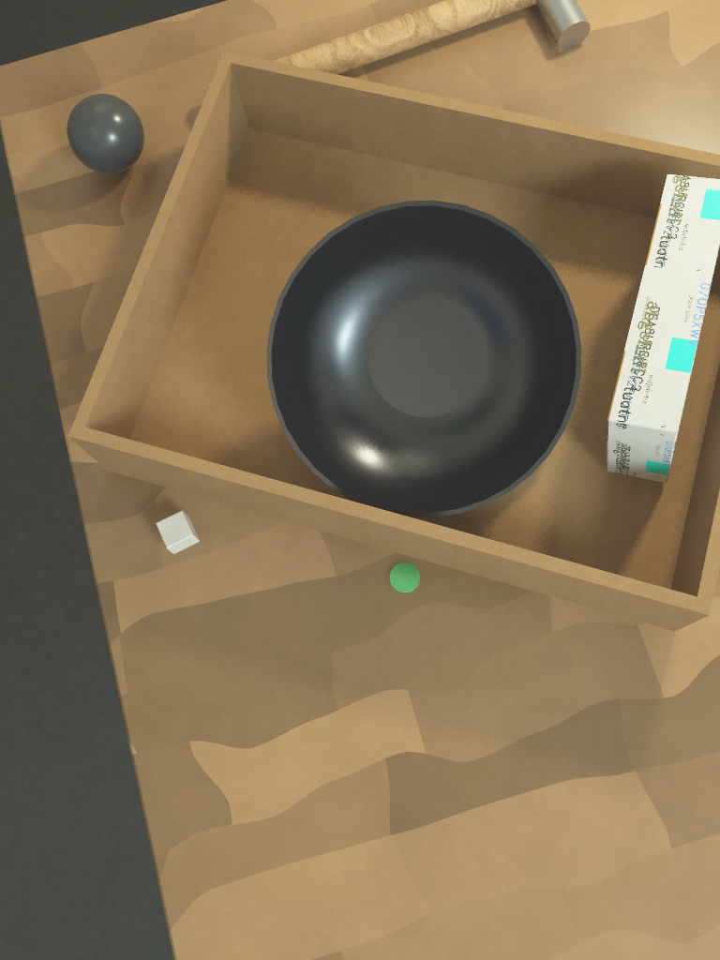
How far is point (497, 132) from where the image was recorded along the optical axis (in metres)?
0.635

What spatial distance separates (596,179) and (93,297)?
0.378 m

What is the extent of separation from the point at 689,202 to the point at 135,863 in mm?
1139

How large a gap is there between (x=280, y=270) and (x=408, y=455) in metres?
0.184

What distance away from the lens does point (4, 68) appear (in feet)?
2.472

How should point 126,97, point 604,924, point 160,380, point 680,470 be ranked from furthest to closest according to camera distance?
point 126,97, point 160,380, point 680,470, point 604,924

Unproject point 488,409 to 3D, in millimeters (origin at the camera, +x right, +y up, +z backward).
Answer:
(84, 46, -597)

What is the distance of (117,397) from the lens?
0.613 metres

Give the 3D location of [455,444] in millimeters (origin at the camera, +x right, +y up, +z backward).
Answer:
(62, 23, -600)

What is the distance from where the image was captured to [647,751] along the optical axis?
57.4cm

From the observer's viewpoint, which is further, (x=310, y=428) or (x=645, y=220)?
(x=645, y=220)

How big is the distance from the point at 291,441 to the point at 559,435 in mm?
162

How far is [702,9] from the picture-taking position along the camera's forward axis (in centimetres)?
72.6

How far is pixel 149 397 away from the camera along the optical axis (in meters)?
0.660

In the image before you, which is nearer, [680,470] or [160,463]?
[160,463]

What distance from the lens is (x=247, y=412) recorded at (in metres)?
0.652

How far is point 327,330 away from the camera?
59.3cm
